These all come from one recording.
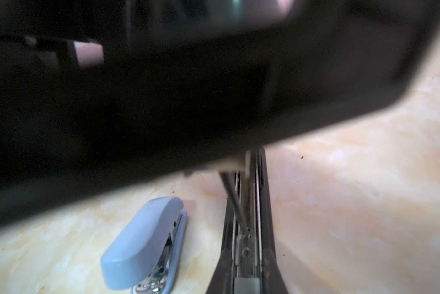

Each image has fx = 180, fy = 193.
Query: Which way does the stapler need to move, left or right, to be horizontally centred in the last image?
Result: Right
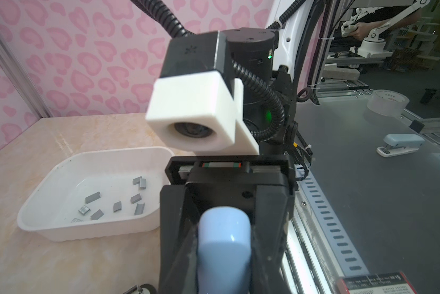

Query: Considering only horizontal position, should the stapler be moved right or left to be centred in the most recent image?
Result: Left
